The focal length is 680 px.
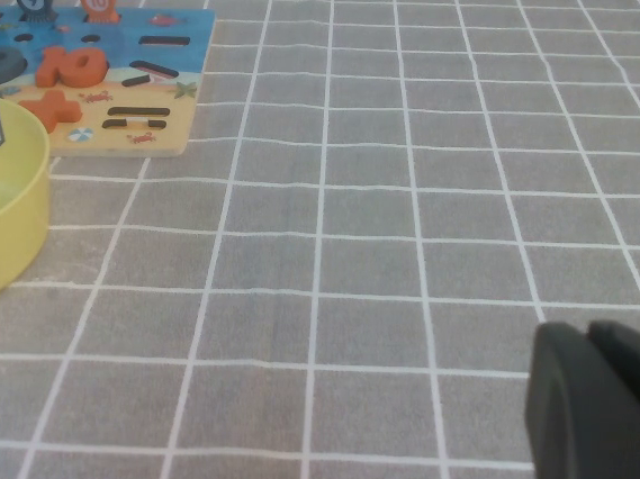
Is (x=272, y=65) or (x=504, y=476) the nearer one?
(x=504, y=476)

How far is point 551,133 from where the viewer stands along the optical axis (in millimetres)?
394

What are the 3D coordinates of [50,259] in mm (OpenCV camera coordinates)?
(-123, 9, 313)

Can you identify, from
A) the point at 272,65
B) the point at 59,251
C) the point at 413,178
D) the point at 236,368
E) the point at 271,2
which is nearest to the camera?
the point at 236,368

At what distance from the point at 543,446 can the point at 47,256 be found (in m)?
0.26

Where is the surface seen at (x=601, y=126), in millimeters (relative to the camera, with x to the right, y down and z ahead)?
(164, -66, 399)

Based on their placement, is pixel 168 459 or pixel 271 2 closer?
pixel 168 459

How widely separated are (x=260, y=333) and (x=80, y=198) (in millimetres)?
131

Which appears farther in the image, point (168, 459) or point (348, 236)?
point (348, 236)

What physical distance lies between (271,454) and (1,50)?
1.108 ft

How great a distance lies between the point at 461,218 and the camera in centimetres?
33.6

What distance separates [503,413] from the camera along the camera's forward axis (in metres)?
0.25

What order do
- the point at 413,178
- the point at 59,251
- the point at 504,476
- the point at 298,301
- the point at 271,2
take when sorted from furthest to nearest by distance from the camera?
the point at 271,2
the point at 413,178
the point at 59,251
the point at 298,301
the point at 504,476

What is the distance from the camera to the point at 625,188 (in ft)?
1.17

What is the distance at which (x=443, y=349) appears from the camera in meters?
0.28

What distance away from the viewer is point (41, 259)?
313 millimetres

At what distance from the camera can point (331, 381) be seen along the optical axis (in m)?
0.26

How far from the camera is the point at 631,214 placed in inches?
13.40

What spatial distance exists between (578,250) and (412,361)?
10.7 centimetres

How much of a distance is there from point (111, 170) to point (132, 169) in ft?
0.03

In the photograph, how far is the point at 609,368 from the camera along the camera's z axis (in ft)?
0.31

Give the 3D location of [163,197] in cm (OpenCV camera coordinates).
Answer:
(-8.0, -2.2, 34.7)

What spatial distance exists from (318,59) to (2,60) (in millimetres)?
200
